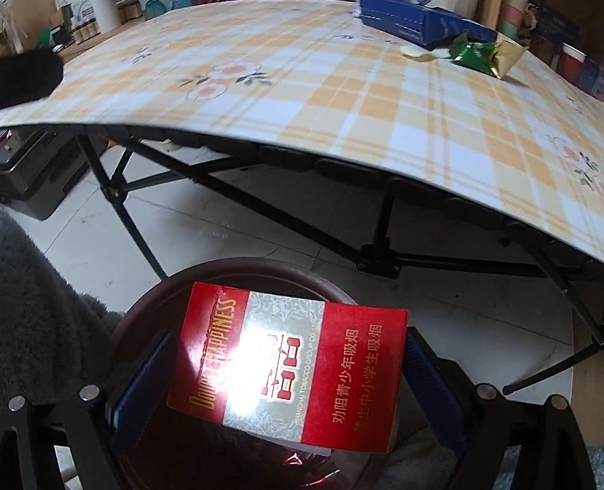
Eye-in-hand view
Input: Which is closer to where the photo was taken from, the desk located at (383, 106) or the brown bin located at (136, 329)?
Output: The desk
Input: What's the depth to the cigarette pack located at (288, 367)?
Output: 99 mm
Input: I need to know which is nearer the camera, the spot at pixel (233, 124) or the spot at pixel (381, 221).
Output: The spot at pixel (233, 124)
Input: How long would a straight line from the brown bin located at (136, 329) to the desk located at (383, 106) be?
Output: 274 mm
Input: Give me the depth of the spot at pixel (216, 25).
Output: 303 mm
